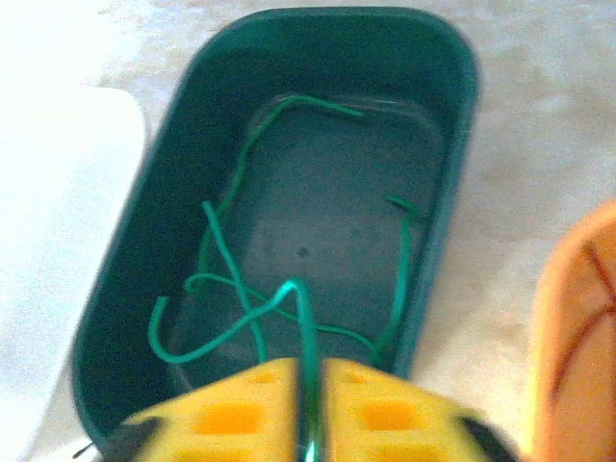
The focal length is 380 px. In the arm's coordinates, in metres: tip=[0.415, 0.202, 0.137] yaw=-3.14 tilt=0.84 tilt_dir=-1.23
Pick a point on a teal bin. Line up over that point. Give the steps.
Teal bin: pixel (311, 217)
Going straight down, the gripper lands at: (386, 370)
Error right in the picture: about -0.041 m
Error up in the picture: about 0.092 m
Picture right, in the arm's axes = (cos(yaw), sin(yaw)) = (cos(-3.14), sin(-3.14)) = (-1.000, -0.002)
Picture up, in the arm's axes = (-sin(yaw), cos(yaw)) = (0.002, -1.000)
Move = error right * picture right + error up * picture up = -0.041 * (-1.000, -0.002) + 0.092 * (0.002, -1.000) = (0.041, -0.092) m
Goal = tip + move = (0.415, 0.202) + (0.041, -0.092) = (0.456, 0.110) m
Distance to move = sqrt(0.041^2 + (-0.092)^2) = 0.101 m
Lined up already (within 0.02 m)? 0.101 >= 0.02, so no
